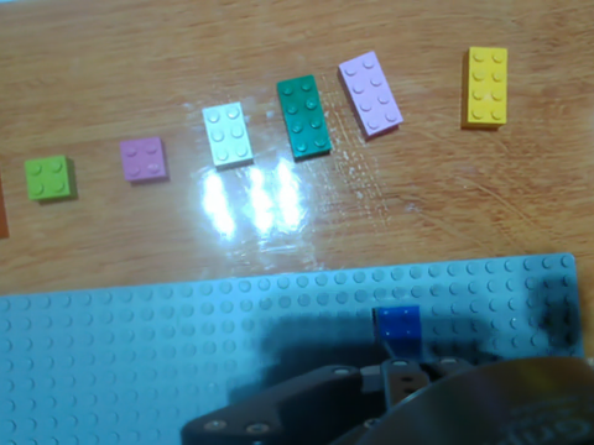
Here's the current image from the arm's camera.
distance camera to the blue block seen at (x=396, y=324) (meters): 0.220
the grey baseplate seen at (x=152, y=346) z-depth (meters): 0.227
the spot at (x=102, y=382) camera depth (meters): 0.226
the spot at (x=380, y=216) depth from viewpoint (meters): 0.237
